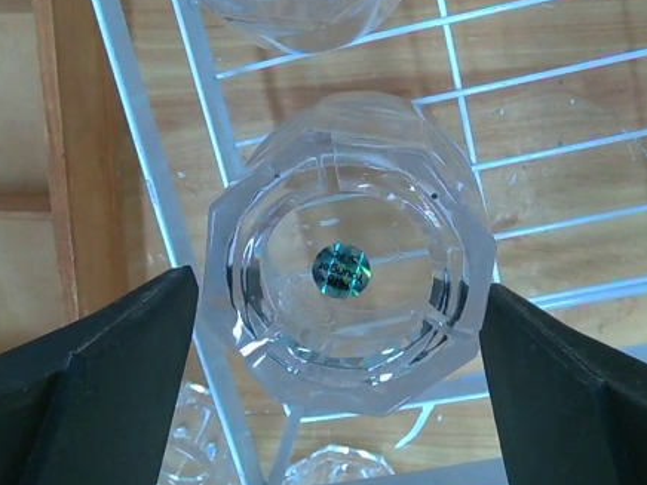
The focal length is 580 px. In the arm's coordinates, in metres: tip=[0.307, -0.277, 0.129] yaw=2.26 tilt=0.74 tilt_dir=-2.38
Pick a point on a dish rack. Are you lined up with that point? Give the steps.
Dish rack: at (468, 481)
Spot straight below the gripper: (334, 292)
Error right in the image ≈ 0.039 m
Error up in the image ≈ -0.055 m
Image right, in the arm's axes = (cos(yaw), sin(yaw)) = (cos(2.26), sin(2.26)) = (-0.636, 0.772)
Image up, in the arm's axes = (-sin(yaw), cos(yaw)) = (-0.772, -0.636)
Move = error right · image right + error up · image up = 0.039 · (-0.636, 0.772) + (-0.055) · (-0.772, -0.636) = (0.018, 0.065) m
New position = tip + move = (0.307, -0.277) + (0.018, 0.065) = (0.325, -0.212) m
Distance to move = √(0.018² + 0.065²) = 0.067 m
Lined up (within 0.02 m)? 0.067 ≥ 0.02, so no
